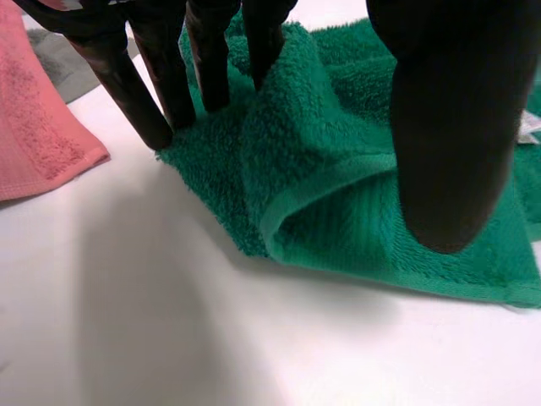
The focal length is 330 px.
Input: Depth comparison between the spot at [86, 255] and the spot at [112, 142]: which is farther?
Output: The spot at [112, 142]
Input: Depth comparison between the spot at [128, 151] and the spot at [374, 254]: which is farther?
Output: The spot at [128, 151]
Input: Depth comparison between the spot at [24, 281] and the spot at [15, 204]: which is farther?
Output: The spot at [15, 204]
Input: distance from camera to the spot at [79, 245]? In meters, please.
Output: About 0.157 m
